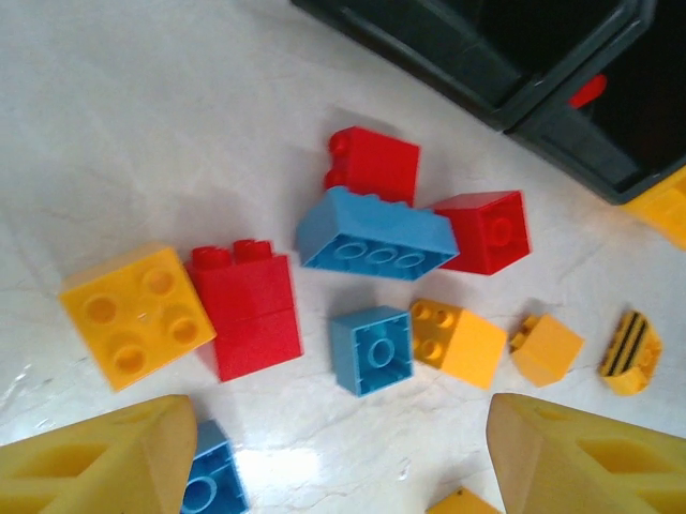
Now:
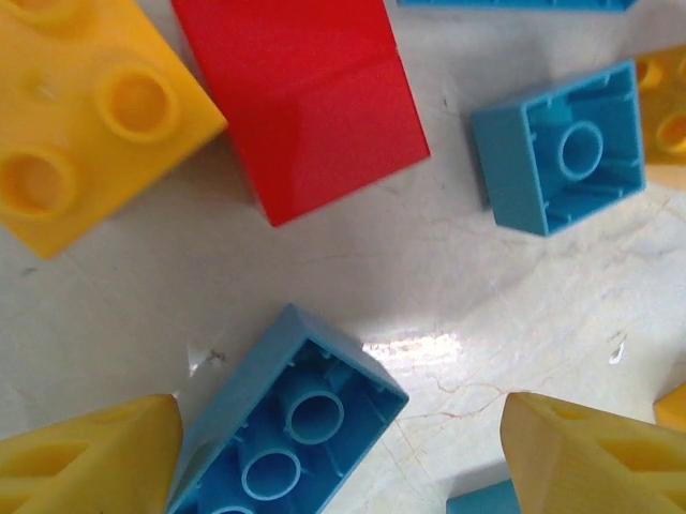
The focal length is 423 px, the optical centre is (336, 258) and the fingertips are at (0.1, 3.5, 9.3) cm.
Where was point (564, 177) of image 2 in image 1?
[371, 365]
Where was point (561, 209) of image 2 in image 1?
[370, 381]
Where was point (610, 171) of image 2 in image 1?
[398, 363]
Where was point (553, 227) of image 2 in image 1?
[364, 392]
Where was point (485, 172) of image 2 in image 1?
[333, 352]
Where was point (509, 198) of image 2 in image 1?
[343, 371]
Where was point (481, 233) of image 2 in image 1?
[327, 386]
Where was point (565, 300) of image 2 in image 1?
[373, 433]
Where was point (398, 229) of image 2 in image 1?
[279, 381]
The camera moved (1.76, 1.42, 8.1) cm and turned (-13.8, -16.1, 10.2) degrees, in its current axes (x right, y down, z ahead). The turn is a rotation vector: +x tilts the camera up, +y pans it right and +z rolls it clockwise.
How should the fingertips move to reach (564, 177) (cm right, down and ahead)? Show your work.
In image 1: (371, 365)
Lens distortion: small
Corrected for the turn = (371, 365) rotated by (13.8, 16.1, -10.2) degrees = (504, 245)
Disparity in y = 245 − 177 = 68 px
Pixels from centre = 245 − 258 = -13 px
Depth = (focal length × move down − pixels from centre × move ahead) ÷ disparity = (423 × 1.42 − (-13) × 8.1) ÷ 68 = (600.66 − (-105.3)) ÷ 68 = 705.96 ÷ 68 = 10.4 cm
Right of the camera = (x − centre x) × depth ÷ focal length = (564 − 336) × 10.4 ÷ 423 = 5.6 cm
Down from the camera = (y − centre y) × depth ÷ focal length = (177 − 258) × 10.4 ÷ 423 = -2.0 cm
From the fingertips = (right, down, depth) − fingertips = (5.6, -2.0, 10.4) − (0.1, 3.5, 9.3) = (5.5, -5.5, 1.1) cm
Between the fingers? no
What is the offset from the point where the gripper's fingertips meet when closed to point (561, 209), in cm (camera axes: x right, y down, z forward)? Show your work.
In image 1: (370, 381)
Lens distortion: small
Corrected for the turn = (370, 381) rotated by (13.8, 16.1, -10.2) degrees = (505, 261)
Disparity in x = 505 − 561 = -56 px
Pixels from centre = 505 − 336 = 169 px
Depth = (focal length × move right − pixels from centre × move ahead) ÷ disparity = (423 × 1.76 − 169 × 8.1) ÷ (-56) = (744.48 − 1368.9) ÷ (-56) = -624.42 ÷ (-56) = 11.2 cm
Right of the camera = (x − centre x) × depth ÷ focal length = (561 − 336) × 11.2 ÷ 423 = 6.0 cm
Down from the camera = (y − centre y) × depth ÷ focal length = (209 − 258) × 11.2 ÷ 423 = -1.3 cm
From the fingertips = (right, down, depth) − fingertips = (6.0, -1.3, 11.2) − (0.1, 3.5, 9.3) = (5.9, -4.8, 1.9) cm
Between the fingers? no
